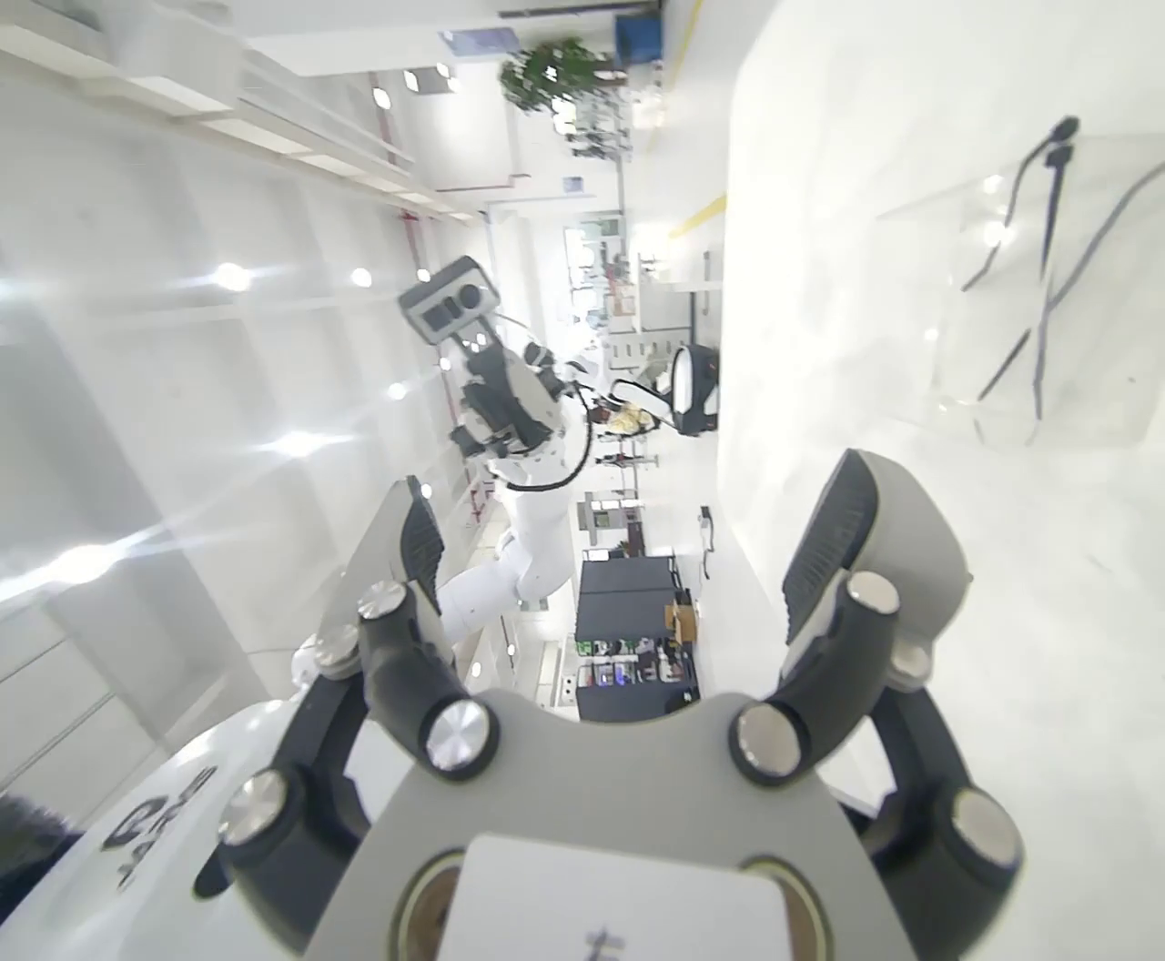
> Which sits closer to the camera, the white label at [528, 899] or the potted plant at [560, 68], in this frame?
white label
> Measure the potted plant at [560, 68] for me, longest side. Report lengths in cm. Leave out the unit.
112.9
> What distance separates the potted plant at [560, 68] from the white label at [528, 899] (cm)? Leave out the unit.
594.4
